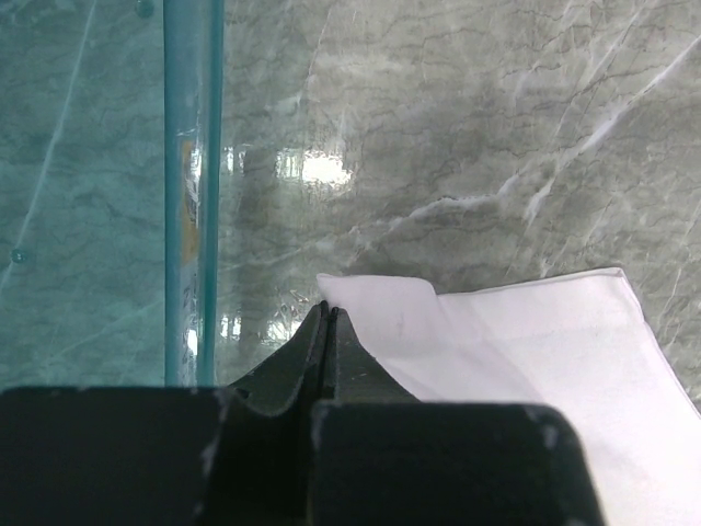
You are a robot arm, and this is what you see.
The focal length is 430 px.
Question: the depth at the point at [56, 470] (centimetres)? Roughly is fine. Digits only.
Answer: 3

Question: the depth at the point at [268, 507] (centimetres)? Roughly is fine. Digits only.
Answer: 6

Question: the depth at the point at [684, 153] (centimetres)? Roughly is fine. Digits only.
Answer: 19

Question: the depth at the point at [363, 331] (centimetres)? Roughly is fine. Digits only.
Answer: 21

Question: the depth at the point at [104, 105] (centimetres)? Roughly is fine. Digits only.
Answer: 20

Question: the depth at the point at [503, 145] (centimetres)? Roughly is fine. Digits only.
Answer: 19

